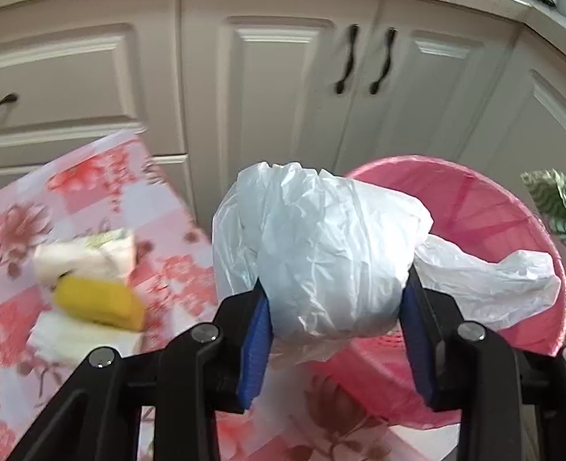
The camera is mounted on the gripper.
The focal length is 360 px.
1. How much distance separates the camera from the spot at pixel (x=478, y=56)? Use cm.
52.7
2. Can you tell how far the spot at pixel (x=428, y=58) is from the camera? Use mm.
528
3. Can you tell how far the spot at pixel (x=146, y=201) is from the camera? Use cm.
35.1
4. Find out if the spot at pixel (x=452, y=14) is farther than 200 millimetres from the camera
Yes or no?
Yes
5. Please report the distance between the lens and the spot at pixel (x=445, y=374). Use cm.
6.9
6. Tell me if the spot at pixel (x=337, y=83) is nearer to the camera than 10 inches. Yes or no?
No
